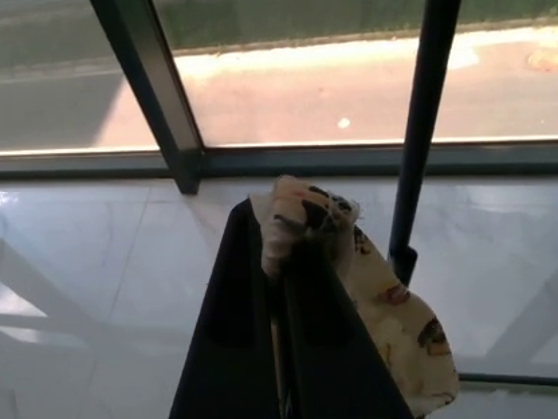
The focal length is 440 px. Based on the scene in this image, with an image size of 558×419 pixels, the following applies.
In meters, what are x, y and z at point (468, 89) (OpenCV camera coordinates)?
(0.537, -0.344, 1.339)

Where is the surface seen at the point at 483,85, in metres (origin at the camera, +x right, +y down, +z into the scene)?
(0.571, -0.350, 1.324)

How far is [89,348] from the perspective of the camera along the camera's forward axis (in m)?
1.183

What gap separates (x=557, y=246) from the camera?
126.5 centimetres

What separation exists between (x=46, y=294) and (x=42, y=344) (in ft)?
0.538

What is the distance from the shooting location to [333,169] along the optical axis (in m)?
1.469

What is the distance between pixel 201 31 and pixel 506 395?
1.205 meters

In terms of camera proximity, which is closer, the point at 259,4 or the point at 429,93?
the point at 429,93

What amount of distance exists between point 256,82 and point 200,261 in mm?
575

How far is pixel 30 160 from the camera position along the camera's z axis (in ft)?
5.388

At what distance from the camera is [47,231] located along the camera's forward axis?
1449 mm

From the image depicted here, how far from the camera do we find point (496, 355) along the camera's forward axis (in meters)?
1.141

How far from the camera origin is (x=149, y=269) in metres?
1.325

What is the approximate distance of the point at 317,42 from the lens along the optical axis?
1231mm

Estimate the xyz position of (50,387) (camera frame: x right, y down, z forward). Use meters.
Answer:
(-0.631, 0.492, 1.125)

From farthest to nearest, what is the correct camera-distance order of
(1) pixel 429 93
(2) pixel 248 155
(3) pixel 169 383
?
1. (2) pixel 248 155
2. (3) pixel 169 383
3. (1) pixel 429 93

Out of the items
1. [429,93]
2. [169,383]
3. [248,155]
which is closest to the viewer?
[429,93]

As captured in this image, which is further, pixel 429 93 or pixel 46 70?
pixel 46 70

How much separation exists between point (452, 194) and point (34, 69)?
1.371 meters

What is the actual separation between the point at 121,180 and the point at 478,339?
4.015 feet

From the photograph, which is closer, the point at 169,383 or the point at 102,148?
the point at 169,383

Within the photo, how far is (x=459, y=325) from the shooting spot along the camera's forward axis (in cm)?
118.4

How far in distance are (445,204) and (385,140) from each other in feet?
0.934
